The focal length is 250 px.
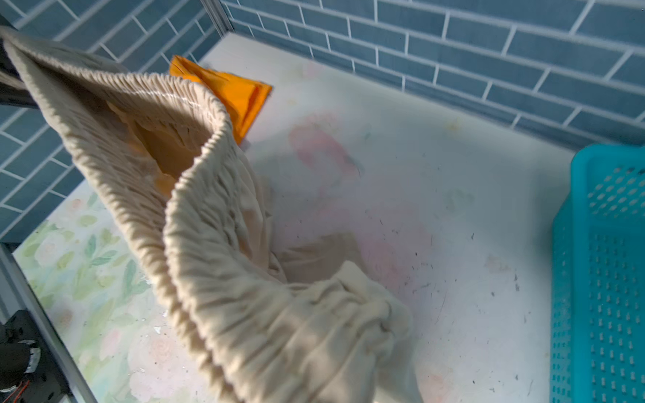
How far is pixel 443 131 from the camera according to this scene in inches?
17.58

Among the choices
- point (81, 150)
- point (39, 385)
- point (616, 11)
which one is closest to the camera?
point (81, 150)

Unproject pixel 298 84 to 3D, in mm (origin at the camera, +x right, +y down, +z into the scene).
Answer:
(-51, -249, 580)

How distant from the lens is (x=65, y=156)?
23.25 inches

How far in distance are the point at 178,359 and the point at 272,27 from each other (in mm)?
688

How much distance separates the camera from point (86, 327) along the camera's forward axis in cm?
42.7

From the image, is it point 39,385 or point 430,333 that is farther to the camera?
point 39,385

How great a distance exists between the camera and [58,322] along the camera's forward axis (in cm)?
44.2

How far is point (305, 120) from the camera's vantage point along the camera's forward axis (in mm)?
525

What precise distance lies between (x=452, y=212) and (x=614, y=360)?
237mm

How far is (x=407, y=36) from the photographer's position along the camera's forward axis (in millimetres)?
439

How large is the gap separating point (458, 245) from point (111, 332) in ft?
1.888

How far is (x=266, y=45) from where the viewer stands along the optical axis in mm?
672

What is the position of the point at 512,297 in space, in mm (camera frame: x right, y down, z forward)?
(255, 121, 315)

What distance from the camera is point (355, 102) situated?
518 millimetres

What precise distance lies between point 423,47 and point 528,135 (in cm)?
22.6

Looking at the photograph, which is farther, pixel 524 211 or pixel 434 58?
pixel 434 58

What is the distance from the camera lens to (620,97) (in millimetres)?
312

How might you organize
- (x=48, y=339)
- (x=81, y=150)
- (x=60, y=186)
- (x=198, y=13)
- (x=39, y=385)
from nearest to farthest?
(x=81, y=150)
(x=39, y=385)
(x=48, y=339)
(x=60, y=186)
(x=198, y=13)

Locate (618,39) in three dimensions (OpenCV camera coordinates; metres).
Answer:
(0.334, -0.172, 0.276)

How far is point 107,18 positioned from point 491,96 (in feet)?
2.574

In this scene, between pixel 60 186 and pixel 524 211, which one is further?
pixel 60 186

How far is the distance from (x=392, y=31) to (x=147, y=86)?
428 mm
